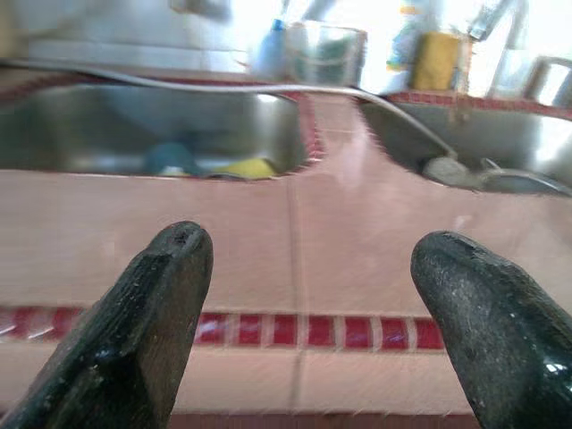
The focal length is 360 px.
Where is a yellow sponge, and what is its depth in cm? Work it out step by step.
Pixel: (255, 167)
Edge pixels: (215, 168), (273, 168)
Apparent size = 273 - 215 = 58 px
True size ≈ 10.1 cm
Distance = focal length · true size / apparent size = 360 · 10.1 / 58 = 62.7 cm
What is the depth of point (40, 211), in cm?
25.7
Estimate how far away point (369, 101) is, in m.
0.58
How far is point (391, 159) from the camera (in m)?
0.37
